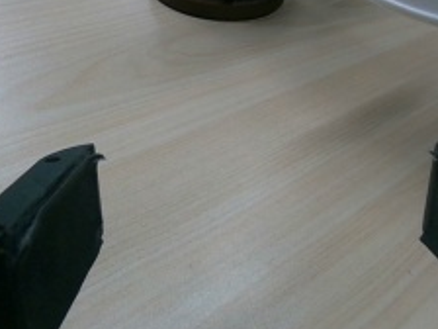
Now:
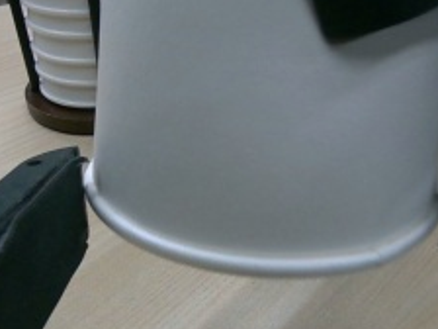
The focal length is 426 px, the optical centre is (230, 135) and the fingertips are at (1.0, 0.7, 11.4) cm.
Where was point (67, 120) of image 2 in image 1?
[192, 2]
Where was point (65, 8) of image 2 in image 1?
out of view
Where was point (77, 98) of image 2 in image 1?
out of view
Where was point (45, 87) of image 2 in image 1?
out of view
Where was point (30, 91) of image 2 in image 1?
out of view
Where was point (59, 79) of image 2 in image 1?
out of view
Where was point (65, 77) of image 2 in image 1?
out of view
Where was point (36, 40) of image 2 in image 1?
out of view
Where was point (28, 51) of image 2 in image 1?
out of view
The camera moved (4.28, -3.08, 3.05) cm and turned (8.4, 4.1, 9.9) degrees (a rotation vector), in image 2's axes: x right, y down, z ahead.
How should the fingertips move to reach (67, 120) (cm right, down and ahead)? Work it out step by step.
Same point in image 1: (192, 2)
Lens distortion: small
Corrected for the turn = (192, 2) rotated by (-8.4, -4.1, -9.9) degrees = (146, 78)
Shift in x = 146 - 67 = 79 px
Pixels from centre = 146 - 230 = -84 px
Depth = (focal length · move right - pixels from centre · move ahead) / shift = (426 · 4.28 - (-84) · 3.05) / 79 = (1823.28 - (-256.2)) / 79 = 2079.48 / 79 = 26.3 cm
Right of the camera = (x - centre x) · depth / focal length = (67 - 230) · 26.3 / 426 = -10.1 cm
Down from the camera = (y - centre y) · depth / focal length = (120 - 135) · 26.3 / 426 = -0.9 cm
From the fingertips = (right, down, depth) - fingertips = (-10.1, -0.9, 26.3) - (1.0, 0.7, 11.4) = (-11.1, -1.6, 14.9) cm
Is that point where the fingertips would close? no
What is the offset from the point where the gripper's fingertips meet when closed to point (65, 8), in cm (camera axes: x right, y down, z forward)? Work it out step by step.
Same point in image 1: out of view, so can't triangulate
Depth ≈ 23.9 cm
Right of the camera = (x - centre x) · depth / focal length = (65 - 230) · 23.9 / 426 = -9.3 cm
Down from the camera = (y - centre y) · depth / focal length = (8 - 135) · 23.9 / 426 = -7.1 cm
From the fingertips = (right, down, depth) - fingertips = (-9.3, -7.1, 23.9) - (1.0, 0.7, 11.4) = (-10.3, -7.8, 12.5) cm
Is that point where the fingertips would close? no
